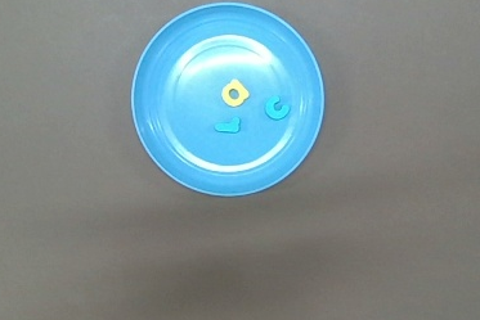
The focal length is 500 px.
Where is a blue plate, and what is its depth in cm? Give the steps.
Location: (227, 89)
Opposite edges: (228, 3), (228, 195)
Apparent span = 195 - 3 = 192 px
Actual span ≈ 19.8 cm
Depth = focal length · actual span / apparent span = 500 · 19.8 / 192 = 51.6 cm
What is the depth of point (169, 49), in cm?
51.6
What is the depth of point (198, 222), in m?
0.556
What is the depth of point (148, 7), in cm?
51.7
